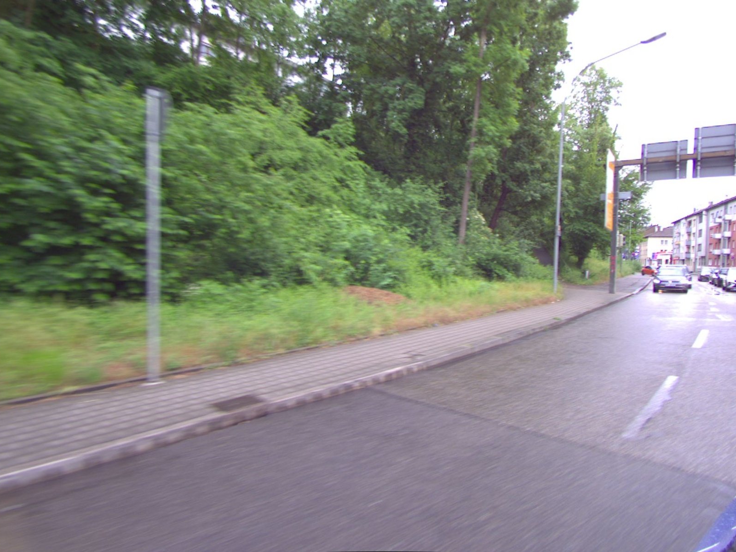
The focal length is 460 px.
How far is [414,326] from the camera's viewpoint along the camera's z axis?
9316 millimetres

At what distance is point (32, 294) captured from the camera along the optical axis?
698 centimetres

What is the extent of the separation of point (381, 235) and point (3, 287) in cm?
1110

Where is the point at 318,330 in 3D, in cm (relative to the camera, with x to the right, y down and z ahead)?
(-83, 88, 769)

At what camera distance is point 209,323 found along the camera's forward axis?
7519mm

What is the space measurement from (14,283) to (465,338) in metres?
7.28

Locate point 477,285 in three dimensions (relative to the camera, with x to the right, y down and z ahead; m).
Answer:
(3.65, 0.32, 15.06)

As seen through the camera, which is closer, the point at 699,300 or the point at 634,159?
the point at 699,300

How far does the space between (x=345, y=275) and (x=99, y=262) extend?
24.3 feet

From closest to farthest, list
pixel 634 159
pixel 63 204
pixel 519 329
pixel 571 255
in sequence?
pixel 63 204 → pixel 519 329 → pixel 634 159 → pixel 571 255

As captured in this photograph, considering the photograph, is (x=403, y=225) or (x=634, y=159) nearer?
(x=403, y=225)

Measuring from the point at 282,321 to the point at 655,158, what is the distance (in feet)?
70.1

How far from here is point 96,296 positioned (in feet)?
23.1

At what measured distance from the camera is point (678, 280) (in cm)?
2539

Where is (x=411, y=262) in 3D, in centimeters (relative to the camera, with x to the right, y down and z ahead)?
(152, -45, 1576)

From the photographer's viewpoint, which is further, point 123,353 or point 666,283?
point 666,283

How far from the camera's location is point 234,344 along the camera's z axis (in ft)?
21.0

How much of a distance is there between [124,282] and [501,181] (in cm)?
2057

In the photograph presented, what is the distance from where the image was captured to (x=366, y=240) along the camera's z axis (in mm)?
13690

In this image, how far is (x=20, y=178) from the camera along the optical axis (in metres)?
7.17

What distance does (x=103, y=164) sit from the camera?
22.7 ft

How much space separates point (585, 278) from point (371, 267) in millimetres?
21504

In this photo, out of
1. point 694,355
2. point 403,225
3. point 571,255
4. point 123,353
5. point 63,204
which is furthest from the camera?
point 571,255
